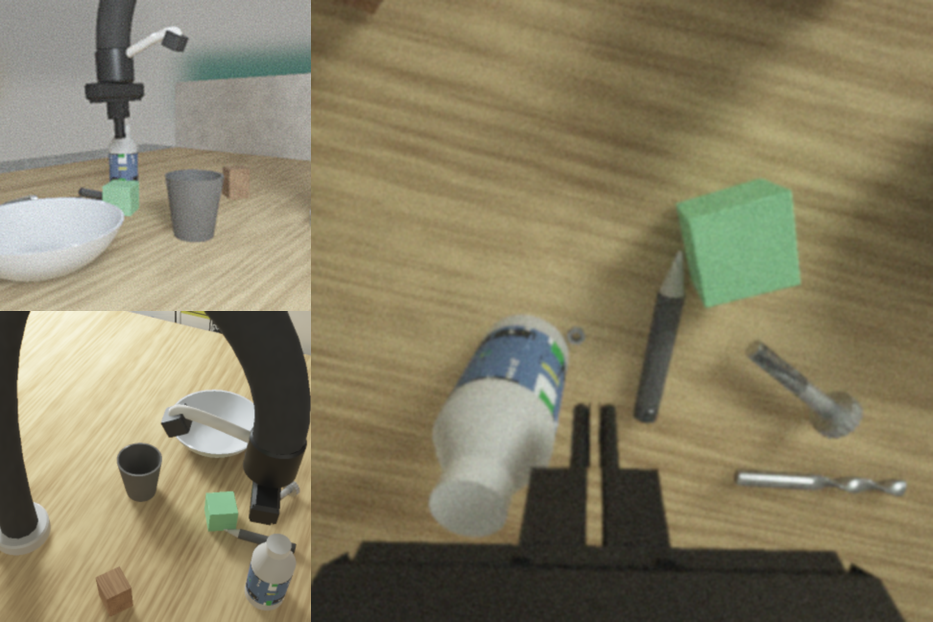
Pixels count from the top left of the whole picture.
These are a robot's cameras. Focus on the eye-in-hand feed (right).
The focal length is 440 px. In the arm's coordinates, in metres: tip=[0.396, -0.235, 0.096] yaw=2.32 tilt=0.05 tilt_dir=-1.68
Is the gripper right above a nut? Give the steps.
Nut: at (576, 330)
Where the gripper would land: (601, 312)
Gap right in the picture ≈ -0.015 m
Gap up in the picture ≈ -0.010 m
Picture right, in the arm's axes = (cos(yaw), sin(yaw)) = (cos(2.32), sin(2.32)) = (-0.681, 0.732)
Picture up, in the arm's axes = (-sin(yaw), cos(yaw)) = (-0.732, -0.681)
Move = gap right × picture right + gap up × picture up = -0.015 × (-0.681, 0.732) + (-0.010) × (-0.732, -0.681) = (0.018, -0.004) m
Goal = tip + move = (0.396, -0.235) + (0.018, -0.004) = (0.414, -0.239) m
Length of the move = √(0.018² + (-0.004)²) = 0.018 m
Lined up (within 0.02 m)? 0.018 < 0.02, so yes
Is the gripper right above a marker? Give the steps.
Marker: at (661, 343)
Where the gripper would land: (601, 312)
Gap right in the picture ≈ 0.034 m
Gap up in the picture ≈ -0.012 m
Picture right, in the arm's axes = (cos(yaw), sin(yaw)) = (cos(2.32), sin(2.32)) = (-0.681, 0.732)
Picture up, in the arm's axes = (-sin(yaw), cos(yaw)) = (-0.732, -0.681)
Move = gap right × picture right + gap up × picture up = 0.034 × (-0.681, 0.732) + (-0.012) × (-0.732, -0.681) = (-0.014, 0.033) m
Goal = tip + move = (0.396, -0.235) + (-0.014, 0.033) = (0.382, -0.202) m
Length of the move = √((-0.014)² + 0.033²) = 0.036 m
Lined up (within 0.02 m)? 0.036 ≥ 0.02, so no
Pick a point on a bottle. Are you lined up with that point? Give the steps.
Bottle: at (498, 424)
Where the gripper would land: (601, 312)
Gap right in the picture ≈ -0.041 m
Gap up in the picture ≈ -0.010 m
Picture right, in the arm's axes = (cos(yaw), sin(yaw)) = (cos(2.32), sin(2.32)) = (-0.681, 0.732)
Picture up, in the arm's axes = (-sin(yaw), cos(yaw)) = (-0.732, -0.681)
Move = gap right × picture right + gap up × picture up = -0.041 × (-0.681, 0.732) + (-0.010) × (-0.732, -0.681) = (0.035, -0.023) m
Goal = tip + move = (0.396, -0.235) + (0.035, -0.023) = (0.431, -0.258) m
Length of the move = √(0.035² + (-0.023)²) = 0.042 m
Lined up (within 0.02 m)? 0.042 ≥ 0.02, so no
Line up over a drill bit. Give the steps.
Drill bit: at (815, 483)
Where the gripper would land: (601, 312)
Gap right in the picture ≈ 0.144 m
Gap up in the picture ≈ -0.119 m
Picture right, in the arm's axes = (cos(yaw), sin(yaw)) = (cos(2.32), sin(2.32)) = (-0.681, 0.732)
Picture up, in the arm's axes = (-sin(yaw), cos(yaw)) = (-0.732, -0.681)
Move = gap right × picture right + gap up × picture up = 0.144 × (-0.681, 0.732) + (-0.119) × (-0.732, -0.681) = (-0.011, 0.186) m
Goal = tip + move = (0.396, -0.235) + (-0.011, 0.186) = (0.385, -0.049) m
Length of the move = √((-0.011)² + 0.186²) = 0.186 m
Lined up to begin with (within 0.02 m)? 0.186 ≥ 0.02, so no
